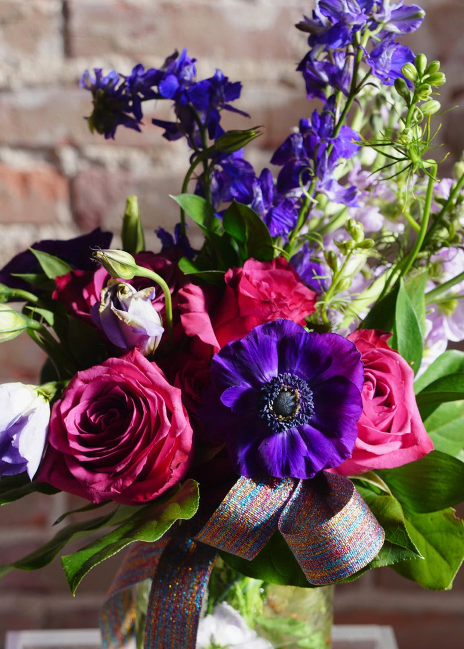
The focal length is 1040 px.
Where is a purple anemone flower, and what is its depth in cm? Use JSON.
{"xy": [285, 400], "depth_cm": 47.2}
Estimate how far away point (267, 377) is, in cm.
48.1
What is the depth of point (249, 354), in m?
0.475
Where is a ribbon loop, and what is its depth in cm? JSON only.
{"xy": [329, 529], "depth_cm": 48.3}
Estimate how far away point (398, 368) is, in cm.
50.0
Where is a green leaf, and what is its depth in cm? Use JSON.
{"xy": [134, 531], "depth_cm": 48.1}
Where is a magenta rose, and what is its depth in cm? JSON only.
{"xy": [118, 433], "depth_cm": 49.1}
